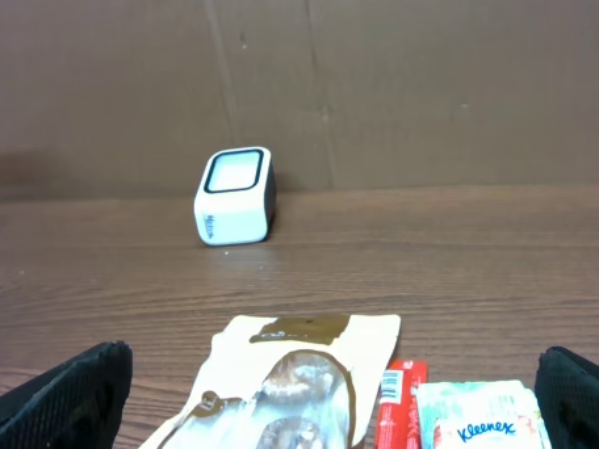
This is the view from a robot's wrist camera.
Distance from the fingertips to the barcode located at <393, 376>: 235 mm.
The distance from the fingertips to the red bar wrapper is 209 mm.
